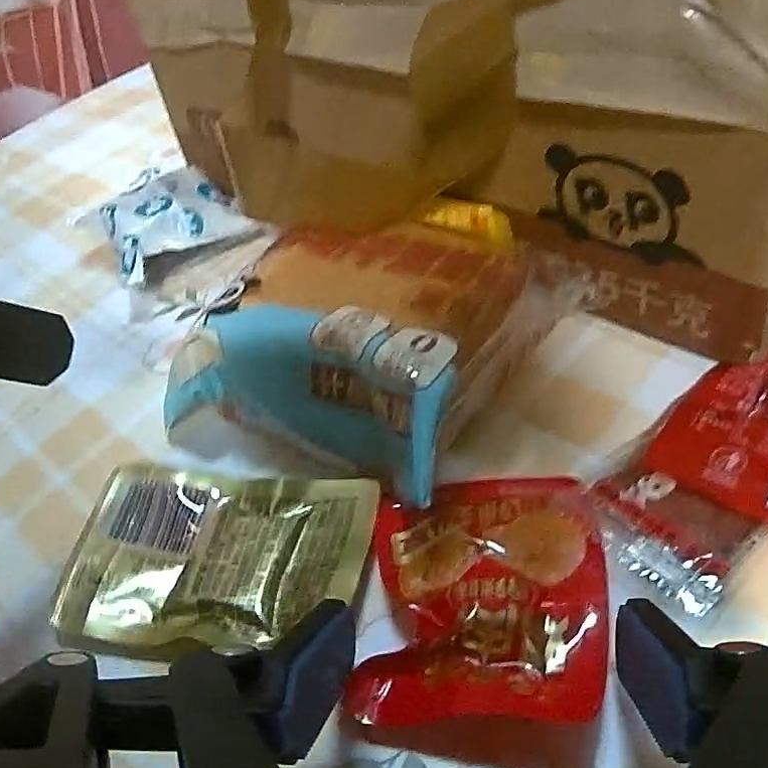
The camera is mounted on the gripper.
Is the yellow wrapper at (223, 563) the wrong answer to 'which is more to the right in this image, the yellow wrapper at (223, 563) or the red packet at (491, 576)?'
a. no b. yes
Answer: b
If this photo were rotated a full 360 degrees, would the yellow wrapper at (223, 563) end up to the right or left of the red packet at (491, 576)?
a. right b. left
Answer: b
